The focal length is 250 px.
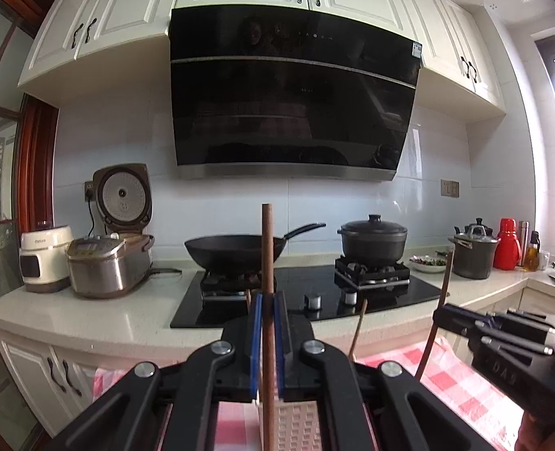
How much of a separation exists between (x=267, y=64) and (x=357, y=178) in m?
0.583

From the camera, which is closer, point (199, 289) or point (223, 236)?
point (199, 289)

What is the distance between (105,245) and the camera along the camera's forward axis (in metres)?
0.598

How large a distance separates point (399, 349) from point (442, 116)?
1348 mm

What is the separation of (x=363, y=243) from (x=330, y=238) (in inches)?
14.44

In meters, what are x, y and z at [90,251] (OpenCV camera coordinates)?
(-0.541, 0.067, 0.570)

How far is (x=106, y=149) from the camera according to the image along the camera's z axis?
89.1cm

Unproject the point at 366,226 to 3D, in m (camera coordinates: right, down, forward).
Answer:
(0.288, 0.000, 0.773)

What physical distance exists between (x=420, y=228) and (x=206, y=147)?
112.5cm

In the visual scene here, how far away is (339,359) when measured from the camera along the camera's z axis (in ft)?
0.217

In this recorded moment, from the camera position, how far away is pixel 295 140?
2.850 ft

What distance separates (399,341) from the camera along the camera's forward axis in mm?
526

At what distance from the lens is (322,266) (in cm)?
100.9

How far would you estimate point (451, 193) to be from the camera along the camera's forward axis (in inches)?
47.40

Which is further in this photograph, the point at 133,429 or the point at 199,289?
the point at 199,289

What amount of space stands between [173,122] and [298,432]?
2.952 ft

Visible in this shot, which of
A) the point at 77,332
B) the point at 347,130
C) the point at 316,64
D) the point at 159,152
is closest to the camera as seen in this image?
the point at 77,332

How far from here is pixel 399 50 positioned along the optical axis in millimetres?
674

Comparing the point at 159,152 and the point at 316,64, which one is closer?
the point at 316,64

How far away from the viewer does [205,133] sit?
2.627 feet

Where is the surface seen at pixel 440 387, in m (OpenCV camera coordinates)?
(0.352, 0.334, 0.355)

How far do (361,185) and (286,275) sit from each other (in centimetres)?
55.8

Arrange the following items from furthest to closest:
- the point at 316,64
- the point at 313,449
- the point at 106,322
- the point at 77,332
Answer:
the point at 316,64 → the point at 106,322 → the point at 77,332 → the point at 313,449
